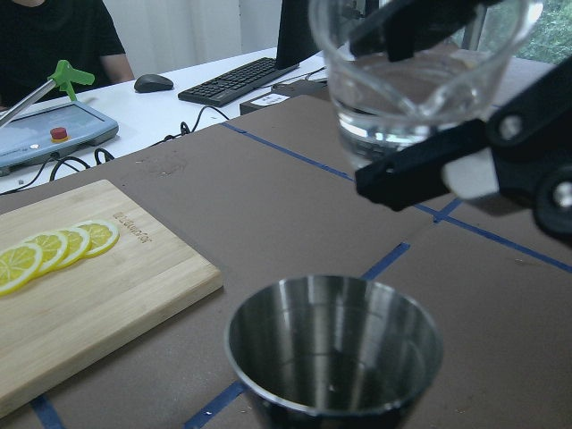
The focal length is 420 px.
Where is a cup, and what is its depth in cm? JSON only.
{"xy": [331, 352], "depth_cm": 17.2}
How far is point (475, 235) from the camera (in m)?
0.432
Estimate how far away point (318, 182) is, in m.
0.529
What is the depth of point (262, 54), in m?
1.491
